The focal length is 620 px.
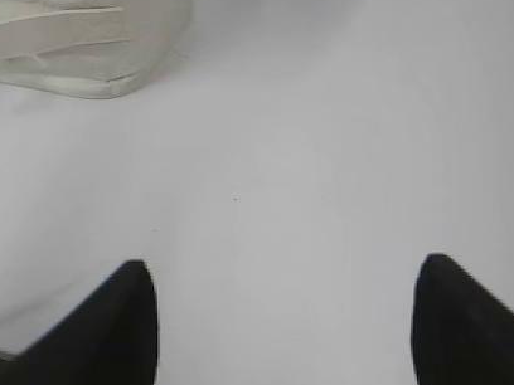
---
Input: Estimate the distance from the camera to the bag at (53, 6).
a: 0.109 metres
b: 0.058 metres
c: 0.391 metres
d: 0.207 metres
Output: c
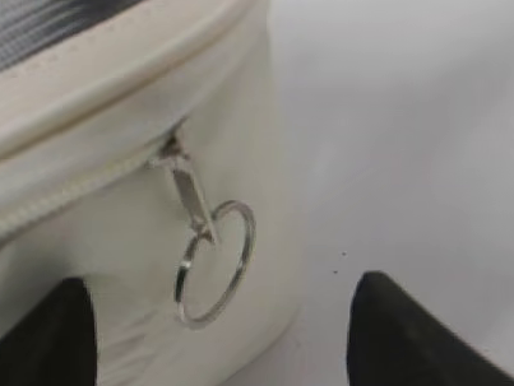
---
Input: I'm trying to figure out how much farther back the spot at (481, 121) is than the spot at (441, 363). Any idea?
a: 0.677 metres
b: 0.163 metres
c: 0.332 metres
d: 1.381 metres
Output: b
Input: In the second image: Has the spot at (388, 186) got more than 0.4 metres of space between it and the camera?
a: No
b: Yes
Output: a
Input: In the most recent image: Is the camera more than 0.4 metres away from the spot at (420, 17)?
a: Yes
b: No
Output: b
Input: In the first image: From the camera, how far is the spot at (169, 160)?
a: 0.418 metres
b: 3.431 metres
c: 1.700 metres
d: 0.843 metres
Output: a
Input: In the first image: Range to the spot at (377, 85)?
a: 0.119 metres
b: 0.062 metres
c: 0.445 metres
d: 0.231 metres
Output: c
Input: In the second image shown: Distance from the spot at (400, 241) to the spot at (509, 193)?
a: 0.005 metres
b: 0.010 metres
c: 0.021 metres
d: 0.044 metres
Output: d
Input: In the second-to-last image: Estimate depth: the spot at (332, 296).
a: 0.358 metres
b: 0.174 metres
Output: a
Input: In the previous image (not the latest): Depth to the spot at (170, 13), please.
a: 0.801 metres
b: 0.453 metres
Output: b
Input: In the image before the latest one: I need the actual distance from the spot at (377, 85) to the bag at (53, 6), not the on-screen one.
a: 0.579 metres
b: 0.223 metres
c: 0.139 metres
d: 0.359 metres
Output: b
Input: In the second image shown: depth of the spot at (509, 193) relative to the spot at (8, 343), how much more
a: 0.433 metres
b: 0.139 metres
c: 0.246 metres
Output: b
